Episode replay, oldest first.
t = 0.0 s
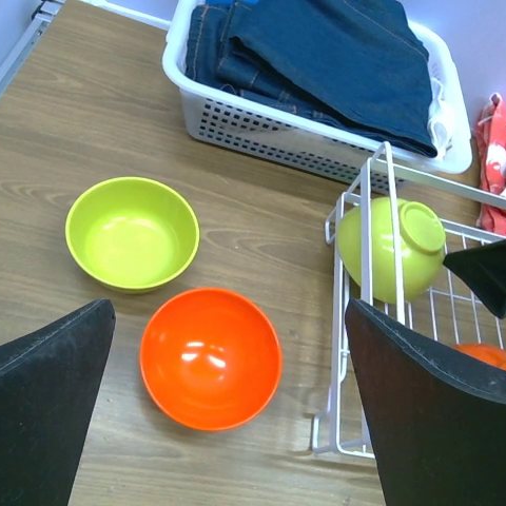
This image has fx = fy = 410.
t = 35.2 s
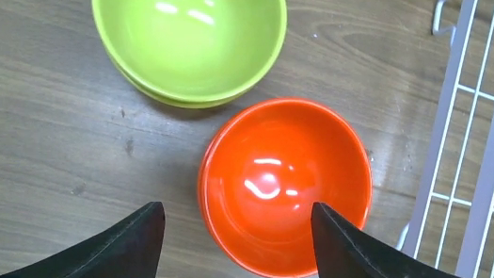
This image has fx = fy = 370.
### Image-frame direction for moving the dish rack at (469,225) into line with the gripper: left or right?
Left

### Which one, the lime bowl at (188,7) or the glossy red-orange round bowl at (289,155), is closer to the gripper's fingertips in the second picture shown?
The glossy red-orange round bowl

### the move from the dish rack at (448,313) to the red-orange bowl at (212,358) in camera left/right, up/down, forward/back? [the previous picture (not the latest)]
Left: 26.4 centimetres, then down: 2.2 centimetres, then back: 12.4 centimetres

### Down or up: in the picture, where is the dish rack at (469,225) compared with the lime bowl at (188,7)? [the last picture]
Down

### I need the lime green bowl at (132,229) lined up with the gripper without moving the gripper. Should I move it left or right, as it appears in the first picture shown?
Right

